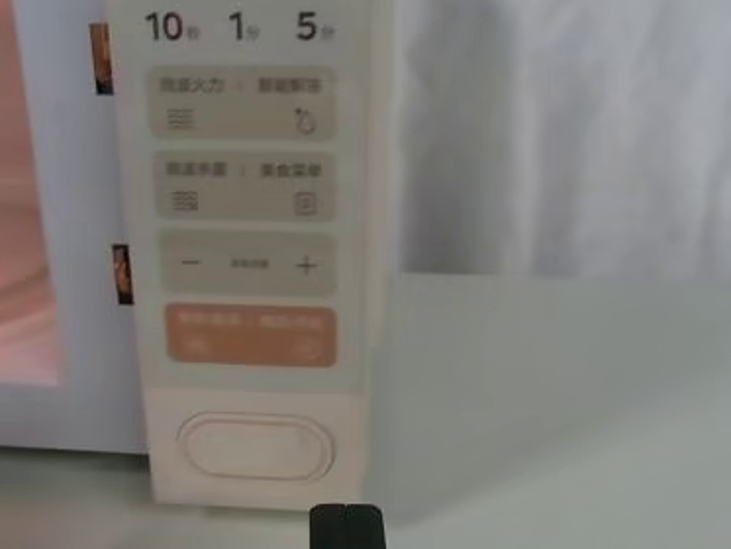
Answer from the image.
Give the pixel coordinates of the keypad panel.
<253, 448>
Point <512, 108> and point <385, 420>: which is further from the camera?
Point <512, 108>
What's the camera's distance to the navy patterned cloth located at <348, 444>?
Not in frame
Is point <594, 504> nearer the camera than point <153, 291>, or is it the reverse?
Point <153, 291>
